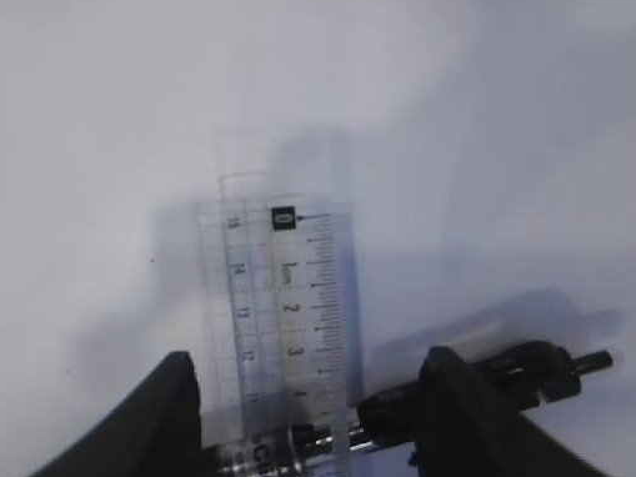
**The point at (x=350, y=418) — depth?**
Around 145 millimetres.

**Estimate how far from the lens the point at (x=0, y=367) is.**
Around 149 millimetres.

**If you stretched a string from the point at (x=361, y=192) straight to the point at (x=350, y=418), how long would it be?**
Around 53 millimetres.

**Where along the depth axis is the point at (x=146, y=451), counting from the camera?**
Around 85 millimetres.

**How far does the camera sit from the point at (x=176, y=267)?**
Around 144 millimetres.

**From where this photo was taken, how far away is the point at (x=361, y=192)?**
Around 141 millimetres.

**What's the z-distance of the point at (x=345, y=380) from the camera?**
Around 146 millimetres.

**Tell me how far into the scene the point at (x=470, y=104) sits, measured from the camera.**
Around 138 millimetres.

